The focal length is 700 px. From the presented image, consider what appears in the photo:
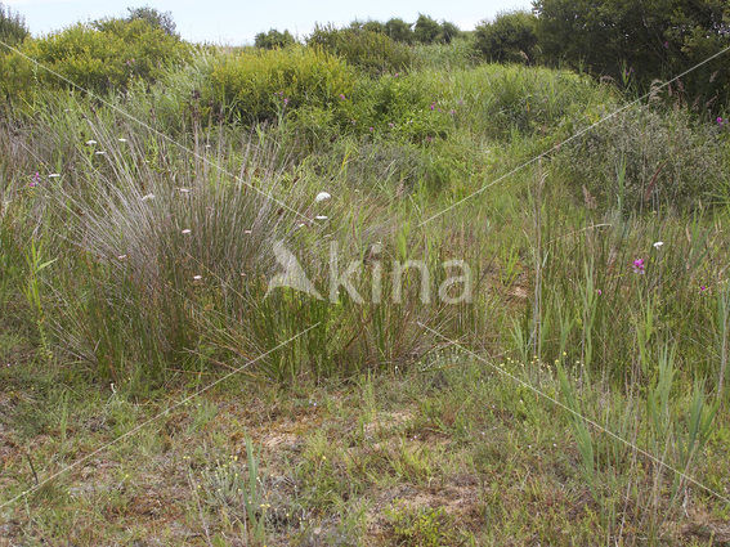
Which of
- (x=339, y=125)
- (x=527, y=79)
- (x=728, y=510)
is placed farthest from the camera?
(x=527, y=79)

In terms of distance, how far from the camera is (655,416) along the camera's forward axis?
77.3 inches

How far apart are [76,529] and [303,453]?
788mm

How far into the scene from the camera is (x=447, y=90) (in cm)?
885

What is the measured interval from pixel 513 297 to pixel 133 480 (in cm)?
241

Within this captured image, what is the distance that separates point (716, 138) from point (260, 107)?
14.4 feet

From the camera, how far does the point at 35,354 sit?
11.2ft

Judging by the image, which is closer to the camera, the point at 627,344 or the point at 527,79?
the point at 627,344

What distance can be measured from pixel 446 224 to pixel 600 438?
97.2 inches

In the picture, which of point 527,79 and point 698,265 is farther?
point 527,79

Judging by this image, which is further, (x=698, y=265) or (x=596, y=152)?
(x=596, y=152)

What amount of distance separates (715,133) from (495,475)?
5.25 m

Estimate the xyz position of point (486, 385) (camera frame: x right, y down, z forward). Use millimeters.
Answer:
(500, 463, 2874)

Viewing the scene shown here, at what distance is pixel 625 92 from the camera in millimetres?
7634

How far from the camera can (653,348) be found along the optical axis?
3.06 meters

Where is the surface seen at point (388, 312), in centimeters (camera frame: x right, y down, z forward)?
(10, 17, 315)

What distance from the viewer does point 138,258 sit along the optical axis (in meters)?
3.66

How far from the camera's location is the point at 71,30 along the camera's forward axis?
34.1ft

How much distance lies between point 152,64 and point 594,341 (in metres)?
8.21

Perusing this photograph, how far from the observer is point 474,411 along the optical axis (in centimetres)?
272

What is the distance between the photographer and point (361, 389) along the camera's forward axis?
3065 millimetres

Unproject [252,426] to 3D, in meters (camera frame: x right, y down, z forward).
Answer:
(-0.46, 0.63, 2.87)

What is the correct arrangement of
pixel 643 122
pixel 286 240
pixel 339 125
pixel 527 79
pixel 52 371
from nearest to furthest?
pixel 52 371, pixel 286 240, pixel 643 122, pixel 339 125, pixel 527 79
